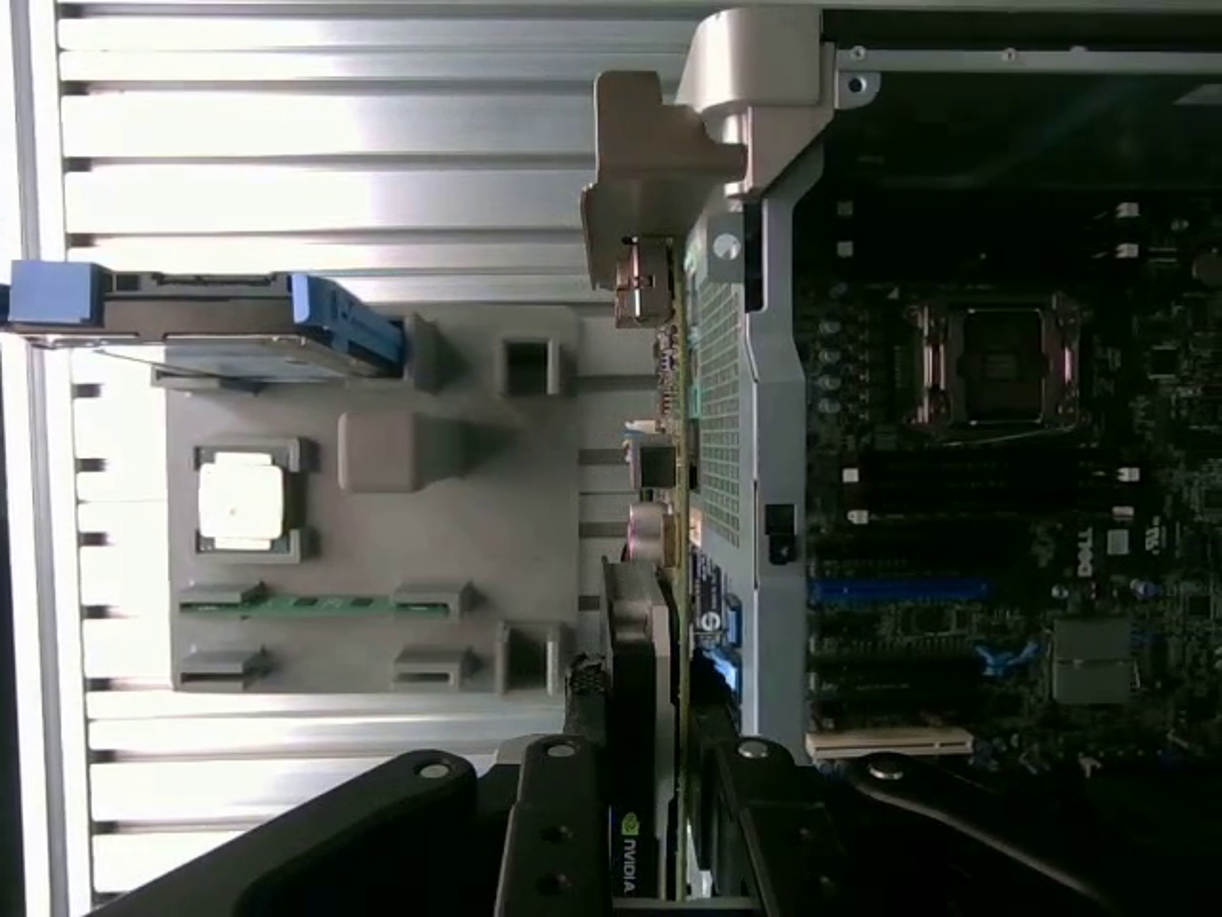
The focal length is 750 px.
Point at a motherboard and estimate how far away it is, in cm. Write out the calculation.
Location: (1012, 352)
Edges: (1008, 193), (1008, 768)
Apparent size = 768 - 193 = 575 px
Actual size ≈ 30.4 cm
Depth = focal length * actual size / apparent size = 750 * 30.4 / 575 = 39.7 cm
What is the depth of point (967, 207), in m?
0.389
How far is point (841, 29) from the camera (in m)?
0.237
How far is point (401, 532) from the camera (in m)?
0.402
